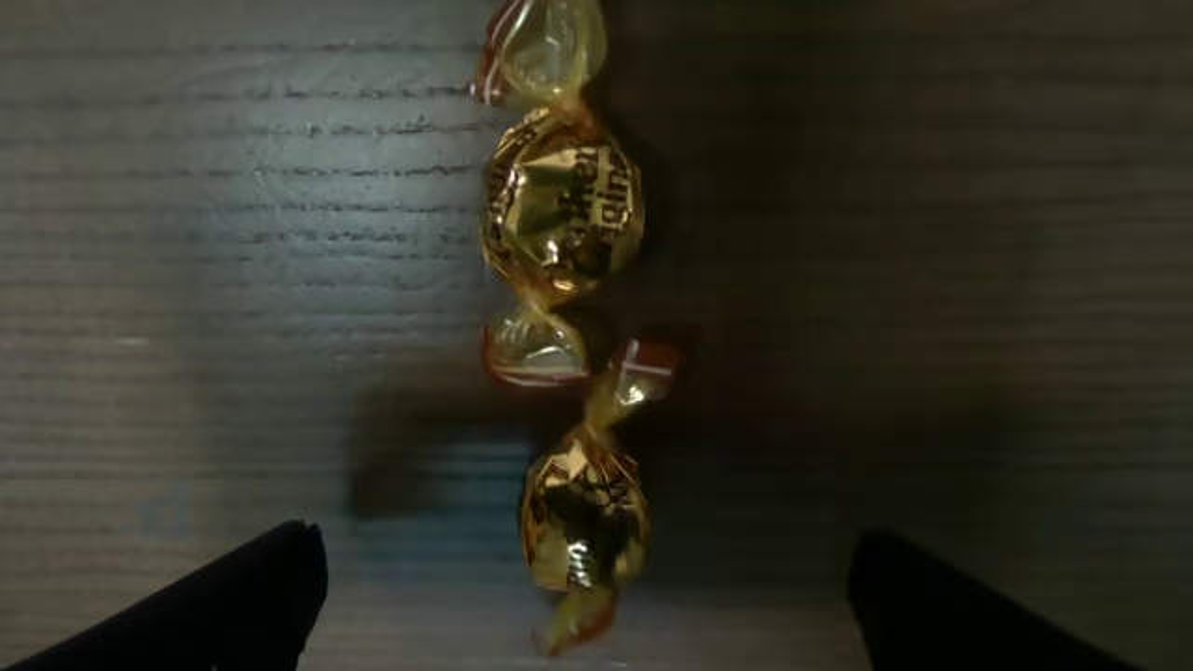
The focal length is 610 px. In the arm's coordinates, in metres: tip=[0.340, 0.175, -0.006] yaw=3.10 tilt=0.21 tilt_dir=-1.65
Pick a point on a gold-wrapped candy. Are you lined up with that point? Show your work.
Gold-wrapped candy: at (586, 515)
Going straight down, the gripper lands at: (595, 528)
Offset right in the picture ≈ -0.001 m
Offset up in the picture ≈ 0.005 m
Picture right, in the arm's axes = (cos(yaw), sin(yaw)) = (cos(3.10), sin(3.10)) = (-0.999, 0.042)
Picture up, in the arm's axes = (-sin(yaw), cos(yaw)) = (-0.042, -0.999)
Move = offset right * picture right + offset up * picture up = -0.001 * (-0.999, 0.042) + 0.005 * (-0.042, -0.999) = (0.001, -0.005) m
Target = tip + move = (0.340, 0.175) + (0.001, -0.005) = (0.341, 0.170) m
Distance to move = sqrt(0.001^2 + (-0.005)^2) = 0.005 m
Lined up (within 0.02 m)? 0.005 < 0.02, so yes
